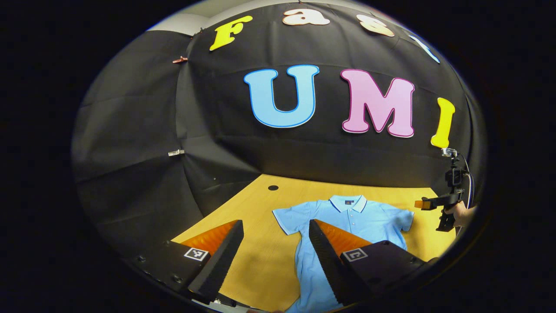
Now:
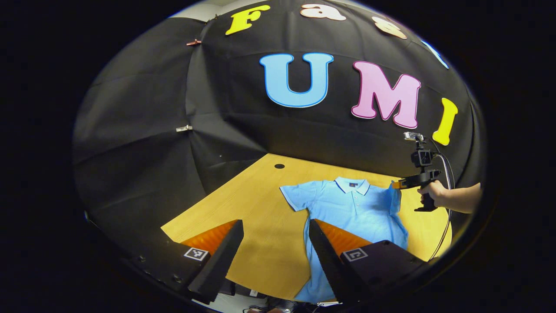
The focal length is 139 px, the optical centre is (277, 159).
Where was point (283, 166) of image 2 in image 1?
[277, 187]
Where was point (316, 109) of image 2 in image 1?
[306, 127]
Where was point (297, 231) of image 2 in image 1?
[288, 254]
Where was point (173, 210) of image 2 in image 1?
[173, 230]
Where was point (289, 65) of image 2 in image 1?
[273, 82]
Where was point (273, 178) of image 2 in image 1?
[267, 200]
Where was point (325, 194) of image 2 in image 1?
[319, 215]
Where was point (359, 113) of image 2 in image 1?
[351, 128]
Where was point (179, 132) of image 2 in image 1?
[171, 156]
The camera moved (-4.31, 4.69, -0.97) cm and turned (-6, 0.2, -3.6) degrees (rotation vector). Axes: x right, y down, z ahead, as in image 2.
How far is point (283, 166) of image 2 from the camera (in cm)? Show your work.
Match in image 1: (277, 187)
Lens distortion: small
Corrected for the turn = (277, 187) rotated by (6, -0.2, 3.6) degrees = (275, 172)
Shift in x = 275 − 283 = -8 px, too small to triangulate
Depth ≈ 72.4 cm
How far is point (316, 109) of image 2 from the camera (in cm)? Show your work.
Match in image 1: (306, 127)
Lens distortion: too large to triangulate
Depth ≈ 56.9 cm
